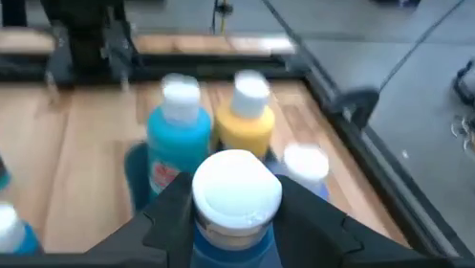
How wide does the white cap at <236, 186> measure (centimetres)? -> Roughly 2.7 cm.
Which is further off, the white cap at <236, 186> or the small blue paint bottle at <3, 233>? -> It's the small blue paint bottle.
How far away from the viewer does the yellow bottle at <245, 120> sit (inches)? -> Approximately 9.4 in.
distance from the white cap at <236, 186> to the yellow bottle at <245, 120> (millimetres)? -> Somewhere around 153 mm.
